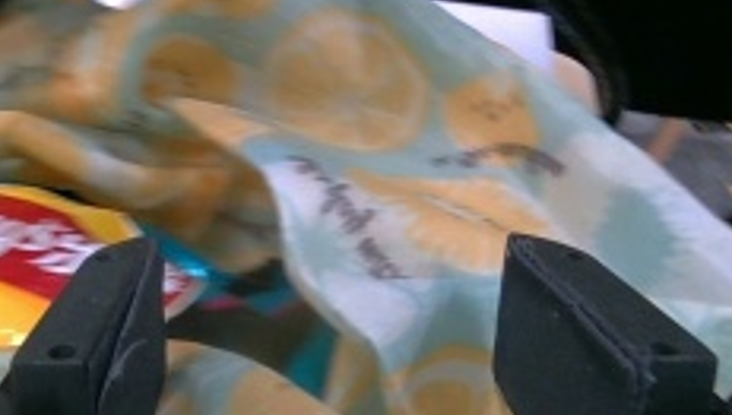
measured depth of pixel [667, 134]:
150.9 centimetres
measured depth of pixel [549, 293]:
8.7 centimetres
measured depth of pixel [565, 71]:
36.5 centimetres
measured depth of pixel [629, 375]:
7.2 centimetres
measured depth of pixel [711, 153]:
148.4 centimetres
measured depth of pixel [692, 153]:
148.1 centimetres
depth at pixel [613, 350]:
7.4 centimetres
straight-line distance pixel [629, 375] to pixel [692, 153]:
154.2 centimetres
